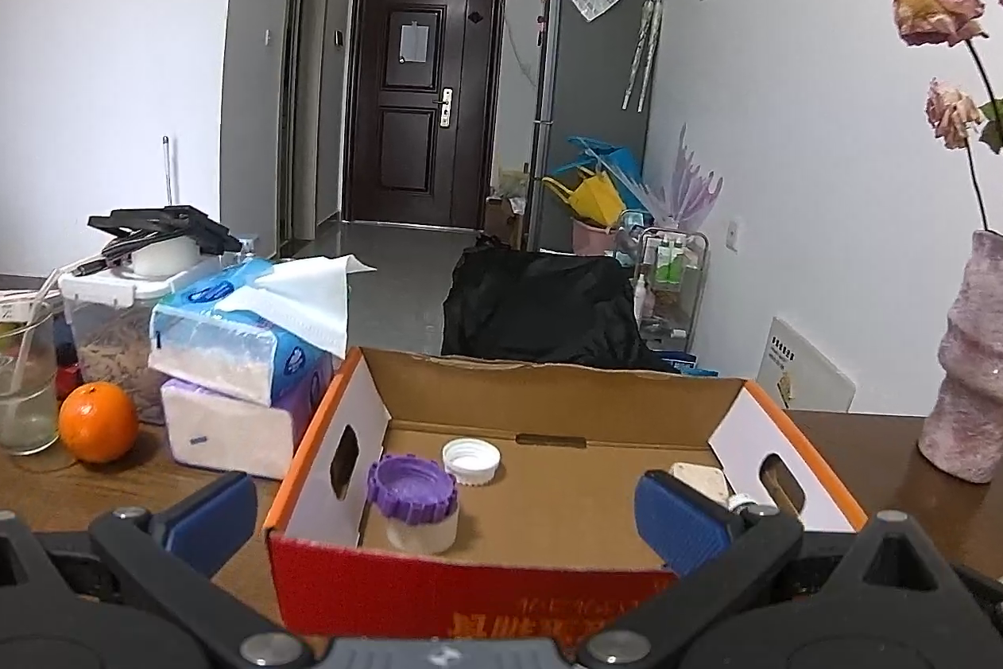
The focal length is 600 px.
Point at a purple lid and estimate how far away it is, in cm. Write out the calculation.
Position in the image: (412, 490)
Edge pixels: (368, 490), (457, 490)
Span in the image = 457 - 368 = 89 px
Physical span ~ 5.4 cm
Depth = focal length * physical span / span in the image = 600 * 5.4 / 89 = 36.4 cm
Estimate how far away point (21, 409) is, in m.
0.38
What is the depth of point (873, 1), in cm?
91.1
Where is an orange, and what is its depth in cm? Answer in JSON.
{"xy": [99, 415], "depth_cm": 38.2}
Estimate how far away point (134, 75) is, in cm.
235.9
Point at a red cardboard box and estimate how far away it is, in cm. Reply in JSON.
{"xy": [545, 515], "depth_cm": 39.9}
